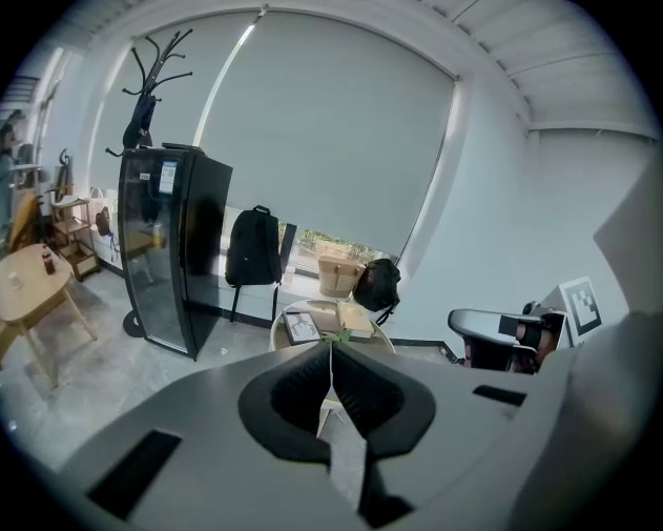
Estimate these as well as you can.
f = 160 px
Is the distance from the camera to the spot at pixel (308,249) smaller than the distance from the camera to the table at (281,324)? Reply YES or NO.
NO
